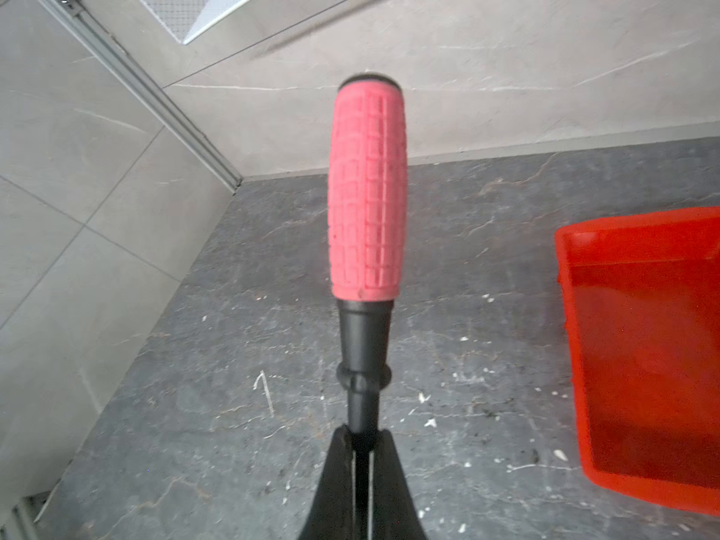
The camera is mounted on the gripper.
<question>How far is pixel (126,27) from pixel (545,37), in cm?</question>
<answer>Straight line: 69.4 cm.</answer>
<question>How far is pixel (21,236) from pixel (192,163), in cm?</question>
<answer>Straight line: 33.9 cm.</answer>
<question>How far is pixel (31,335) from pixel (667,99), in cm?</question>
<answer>Straight line: 99.1 cm.</answer>
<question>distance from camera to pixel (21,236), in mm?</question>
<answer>536 mm.</answer>
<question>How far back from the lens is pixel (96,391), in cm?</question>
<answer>I'd say 63.7 cm.</answer>
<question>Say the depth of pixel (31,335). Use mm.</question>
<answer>The camera is 554 mm from pixel (31,335).</answer>
